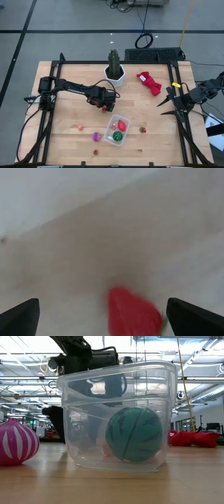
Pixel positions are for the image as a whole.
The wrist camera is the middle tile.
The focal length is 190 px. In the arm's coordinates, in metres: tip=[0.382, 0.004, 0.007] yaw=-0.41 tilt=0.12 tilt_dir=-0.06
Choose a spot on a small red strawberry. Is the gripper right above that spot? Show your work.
Small red strawberry: at (134, 322)
Where the gripper would land: (100, 297)
Gap right in the image ≈ 0.014 m
Gap up in the image ≈ -0.006 m
Image right, in the arm's axes = (cos(yaw), sin(yaw)) = (cos(-0.41), sin(-0.41)) = (0.917, -0.399)
Image up, in the arm's axes = (-sin(yaw), cos(yaw)) = (0.399, 0.917)
Move = gap right × image right + gap up × image up = 0.014 × (0.917, -0.399) + (-0.006) × (0.399, 0.917) = (0.010, -0.011) m
Target = tip + move = (0.382, 0.004) + (0.010, -0.011) = (0.392, -0.007) m
Distance to move = √(0.010² + (-0.011)²) = 0.015 m
Lined up (within 0.02 m)? 0.015 < 0.02, so yes
